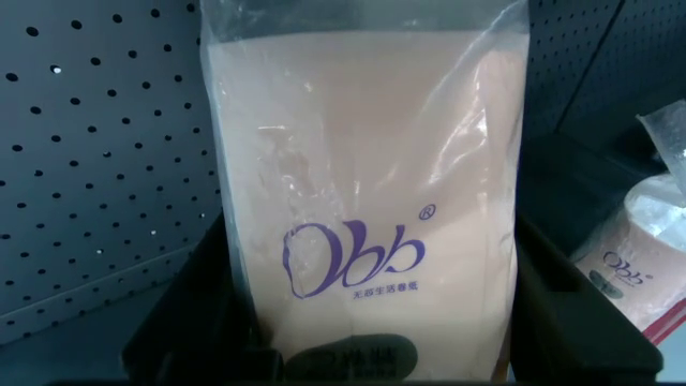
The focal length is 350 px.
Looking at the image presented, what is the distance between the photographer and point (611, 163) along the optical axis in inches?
23.14

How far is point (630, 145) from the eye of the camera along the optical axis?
621mm

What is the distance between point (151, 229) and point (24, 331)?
178mm

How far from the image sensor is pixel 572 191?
53.7cm

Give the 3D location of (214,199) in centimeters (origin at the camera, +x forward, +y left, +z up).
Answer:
(39.4, 14.4, -0.2)

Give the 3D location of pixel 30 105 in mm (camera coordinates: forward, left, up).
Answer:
(266, 239, 71)

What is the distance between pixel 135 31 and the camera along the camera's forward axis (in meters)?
0.27

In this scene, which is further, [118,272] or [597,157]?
[597,157]

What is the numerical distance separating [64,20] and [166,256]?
0.25 metres

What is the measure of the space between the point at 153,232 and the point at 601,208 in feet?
1.96

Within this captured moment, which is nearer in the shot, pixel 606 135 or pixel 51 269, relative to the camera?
pixel 51 269

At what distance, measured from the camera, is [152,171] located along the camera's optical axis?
0.34m

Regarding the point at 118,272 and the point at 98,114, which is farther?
the point at 118,272

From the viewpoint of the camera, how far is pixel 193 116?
32.9 cm

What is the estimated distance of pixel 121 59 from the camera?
0.28 meters

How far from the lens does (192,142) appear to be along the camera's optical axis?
34.3cm

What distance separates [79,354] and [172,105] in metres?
0.28
